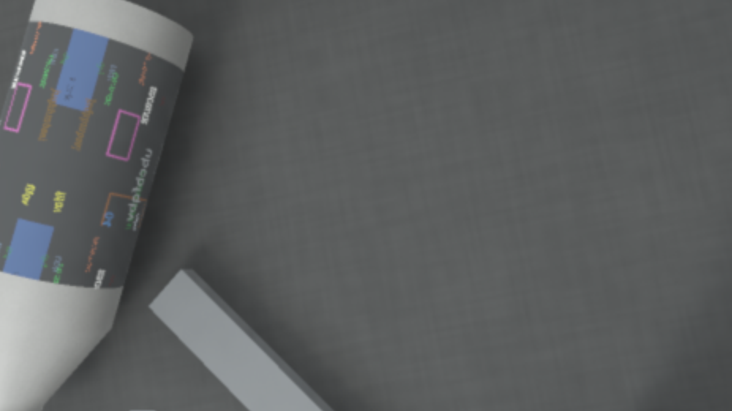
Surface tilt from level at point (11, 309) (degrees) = 21
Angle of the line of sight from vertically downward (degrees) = 13
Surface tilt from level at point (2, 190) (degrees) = 10
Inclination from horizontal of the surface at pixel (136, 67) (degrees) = 56
